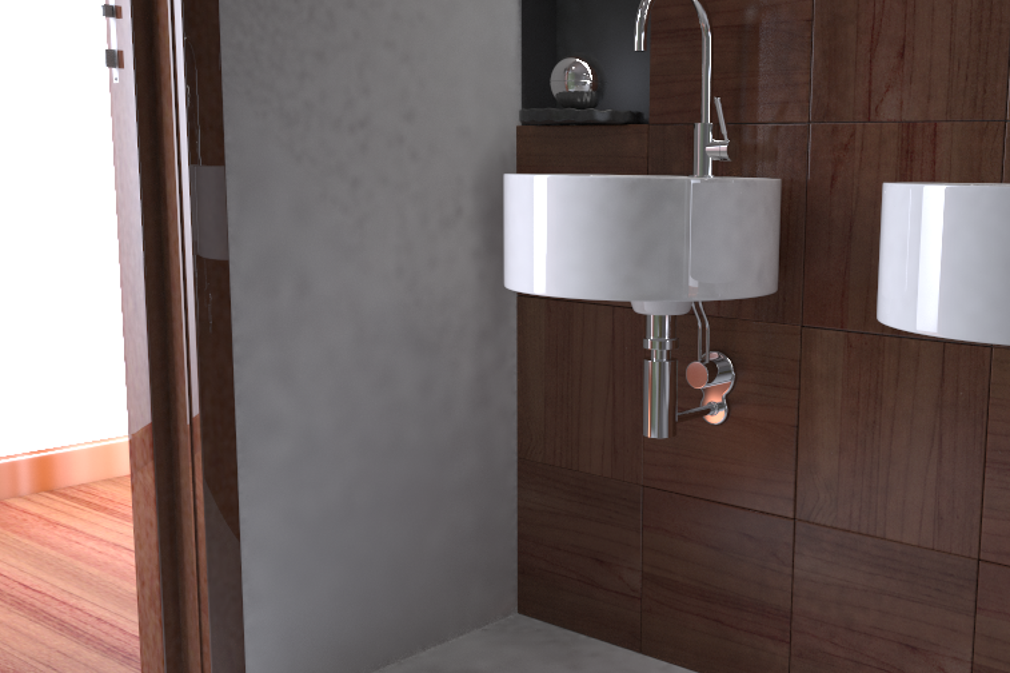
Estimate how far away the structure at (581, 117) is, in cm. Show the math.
Edge pixels: (519, 116), (643, 116)
Physical size ≈ 22.1 cm
Size in pixels = 643 - 519 = 124 px
Focal length ≈ 1180 px
Depth = focal length * physical size / size in pixels = 1180 * 22.1 / 124 = 210.3 cm
